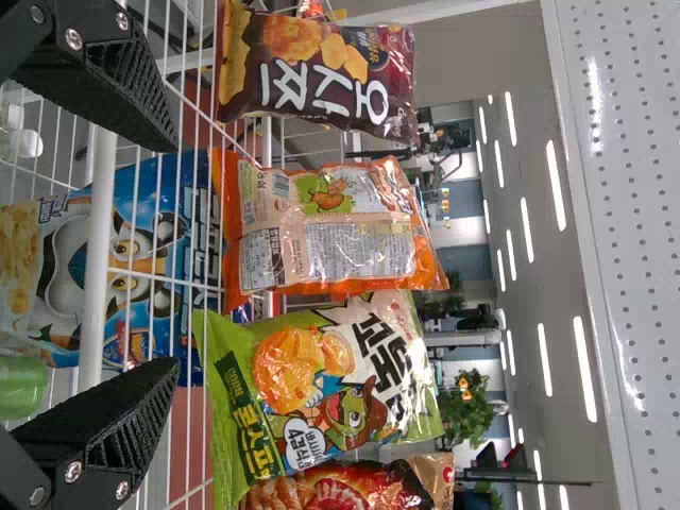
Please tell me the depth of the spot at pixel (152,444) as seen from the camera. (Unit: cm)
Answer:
13.1 centimetres.
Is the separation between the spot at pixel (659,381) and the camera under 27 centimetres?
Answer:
Nope.
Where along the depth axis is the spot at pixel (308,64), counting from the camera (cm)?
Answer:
42.7 centimetres.
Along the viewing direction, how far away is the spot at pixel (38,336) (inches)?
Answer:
16.4 inches.
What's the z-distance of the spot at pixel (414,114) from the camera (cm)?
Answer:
51.2 centimetres.
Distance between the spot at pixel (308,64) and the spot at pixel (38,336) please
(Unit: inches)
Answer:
15.2 inches.
